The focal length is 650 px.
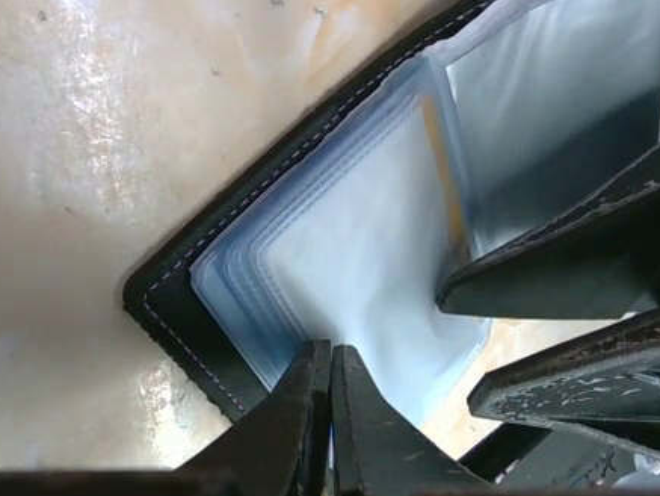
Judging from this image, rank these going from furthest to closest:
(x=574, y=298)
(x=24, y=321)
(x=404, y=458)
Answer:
(x=574, y=298) → (x=24, y=321) → (x=404, y=458)

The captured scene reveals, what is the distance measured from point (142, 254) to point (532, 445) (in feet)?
0.79

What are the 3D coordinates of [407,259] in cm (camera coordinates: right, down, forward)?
(1.9, 0.3, 16.3)

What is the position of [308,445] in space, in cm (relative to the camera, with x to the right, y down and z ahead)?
(-0.3, 2.6, 8.6)

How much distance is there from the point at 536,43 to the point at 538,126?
0.02 metres

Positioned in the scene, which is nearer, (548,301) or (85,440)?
(85,440)

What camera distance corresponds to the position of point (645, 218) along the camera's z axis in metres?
0.16

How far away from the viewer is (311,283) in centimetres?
14.2

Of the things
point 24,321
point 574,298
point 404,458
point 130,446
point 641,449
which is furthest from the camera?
point 574,298

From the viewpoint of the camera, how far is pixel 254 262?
130mm

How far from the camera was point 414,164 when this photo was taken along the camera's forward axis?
0.503 feet

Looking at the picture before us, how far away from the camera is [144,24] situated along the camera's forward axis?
106 millimetres

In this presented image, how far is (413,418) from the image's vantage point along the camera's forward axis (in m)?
0.19

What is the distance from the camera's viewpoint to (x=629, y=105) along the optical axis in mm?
188

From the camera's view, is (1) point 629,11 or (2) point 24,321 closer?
(2) point 24,321

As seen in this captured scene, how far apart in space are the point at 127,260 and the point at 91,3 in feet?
0.14

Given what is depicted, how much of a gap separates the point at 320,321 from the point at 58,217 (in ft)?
0.21

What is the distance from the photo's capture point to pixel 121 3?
0.10 meters

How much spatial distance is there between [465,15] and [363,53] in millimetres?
27

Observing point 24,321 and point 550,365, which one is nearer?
point 24,321

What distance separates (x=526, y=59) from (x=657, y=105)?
58 mm

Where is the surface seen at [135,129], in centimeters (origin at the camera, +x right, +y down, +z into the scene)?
(-3.3, -2.0, 11.1)

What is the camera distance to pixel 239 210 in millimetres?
127
